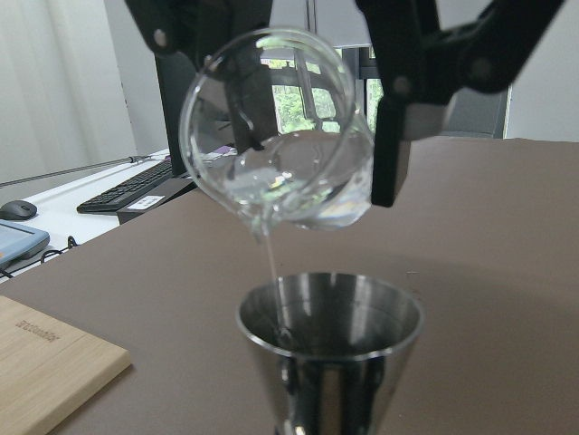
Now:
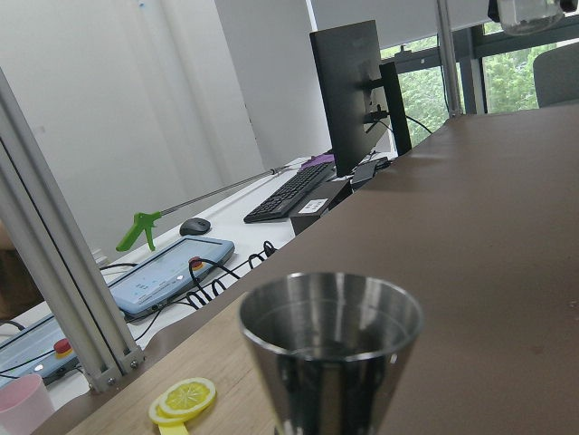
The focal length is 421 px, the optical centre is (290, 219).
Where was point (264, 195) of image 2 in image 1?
[113, 183]
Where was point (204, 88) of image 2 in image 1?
[77, 57]
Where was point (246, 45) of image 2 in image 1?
[130, 20]
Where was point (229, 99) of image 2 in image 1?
[104, 74]
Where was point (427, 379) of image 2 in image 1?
[144, 412]
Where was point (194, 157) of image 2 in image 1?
[59, 131]
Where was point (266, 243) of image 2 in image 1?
[70, 238]
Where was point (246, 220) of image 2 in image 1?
[79, 209]
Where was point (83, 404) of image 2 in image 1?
out of view
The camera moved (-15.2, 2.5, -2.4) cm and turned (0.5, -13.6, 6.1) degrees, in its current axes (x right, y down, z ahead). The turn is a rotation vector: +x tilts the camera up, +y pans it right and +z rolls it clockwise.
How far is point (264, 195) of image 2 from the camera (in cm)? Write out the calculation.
In image 1: (113, 183)
Lens distortion: small
With the camera's turn undone = (113, 183) rotated by (-0.5, 13.6, -6.1) degrees = (219, 202)
Shift in x = 219 - 264 = -45 px
Pixels from centre = 219 - 290 = -71 px
Depth = (focal length * move right - pixels from centre * move ahead) / shift = (421 * (-15.2) - (-71) * (-2.4)) / (-45) = (-6399.2 - 170.4) / (-45) = -6569.6 / (-45) = 146.0 cm
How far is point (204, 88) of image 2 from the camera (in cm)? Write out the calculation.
In image 1: (77, 57)
Lens distortion: small
With the camera's turn undone = (77, 57) rotated by (-0.5, 13.6, -6.1) degrees = (177, 91)
Shift in x = 177 - 204 = -27 px
Pixels from centre = 177 - 290 = -113 px
Depth = (focal length * move right - pixels from centre * move ahead) / shift = (421 * (-15.2) - (-113) * (-2.4)) / (-27) = (-6399.2 - 271.2) / (-27) = -6670.4 / (-27) = 247.1 cm
